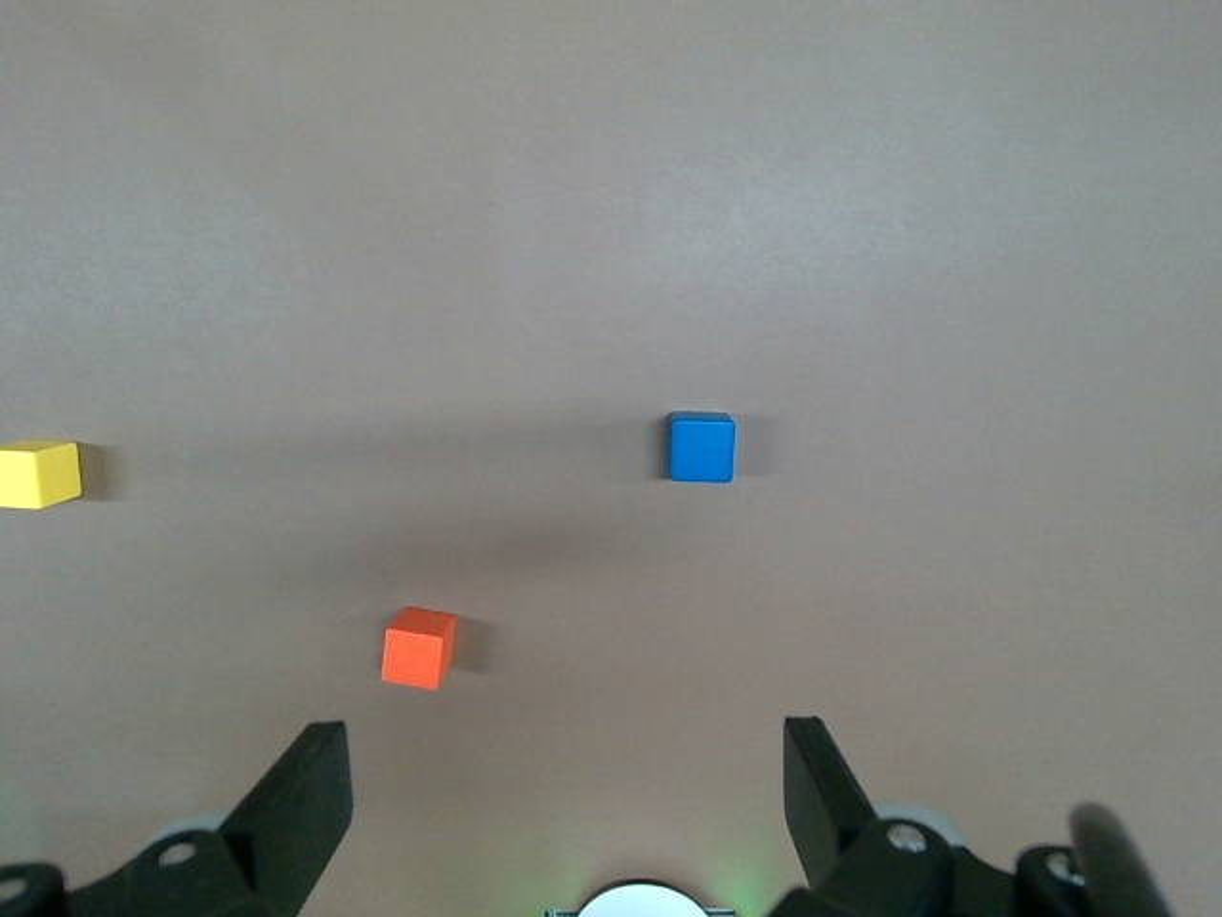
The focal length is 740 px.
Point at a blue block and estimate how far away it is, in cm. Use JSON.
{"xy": [701, 438], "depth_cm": 57.9}
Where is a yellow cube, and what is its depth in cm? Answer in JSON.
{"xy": [41, 472], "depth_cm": 61.3}
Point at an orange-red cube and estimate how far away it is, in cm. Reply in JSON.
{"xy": [417, 648], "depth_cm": 62.5}
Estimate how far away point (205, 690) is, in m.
0.698
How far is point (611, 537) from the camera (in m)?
0.648
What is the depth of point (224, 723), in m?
0.704
